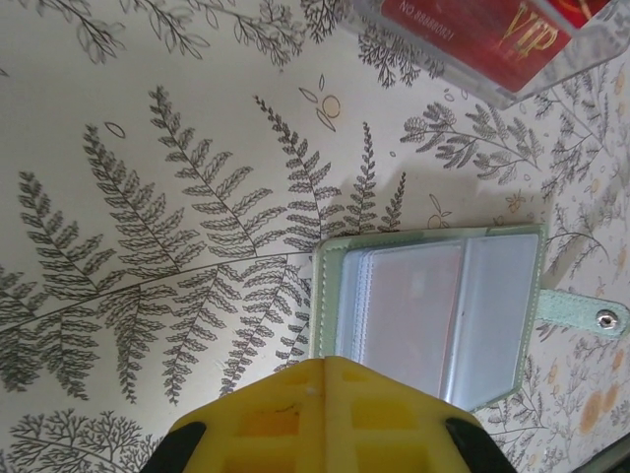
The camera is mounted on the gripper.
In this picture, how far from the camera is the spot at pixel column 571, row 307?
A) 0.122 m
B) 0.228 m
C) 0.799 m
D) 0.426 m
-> B
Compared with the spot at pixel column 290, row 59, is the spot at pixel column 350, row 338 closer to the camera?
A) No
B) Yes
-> A
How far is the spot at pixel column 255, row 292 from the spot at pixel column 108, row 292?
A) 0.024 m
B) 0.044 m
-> B
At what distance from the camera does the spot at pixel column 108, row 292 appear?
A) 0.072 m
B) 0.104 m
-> B
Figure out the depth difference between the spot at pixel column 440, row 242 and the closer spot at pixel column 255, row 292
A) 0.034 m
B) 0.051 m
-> A
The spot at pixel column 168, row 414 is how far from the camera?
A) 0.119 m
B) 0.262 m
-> A
